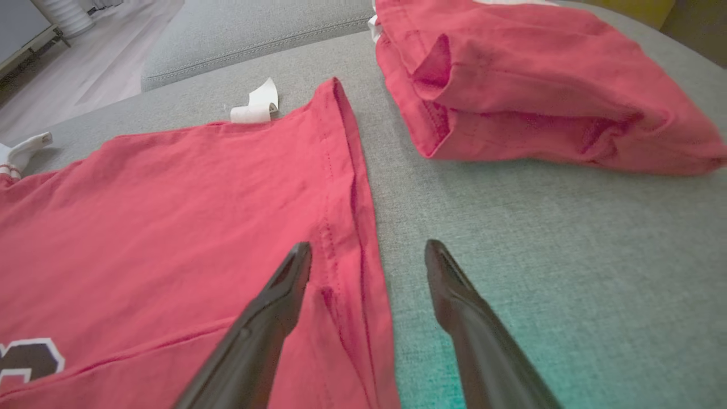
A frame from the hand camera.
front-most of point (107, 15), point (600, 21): point (600, 21)
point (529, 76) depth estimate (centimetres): 10.6
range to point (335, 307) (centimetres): 11.4
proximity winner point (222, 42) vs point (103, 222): point (103, 222)
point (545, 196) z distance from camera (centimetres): 13.2
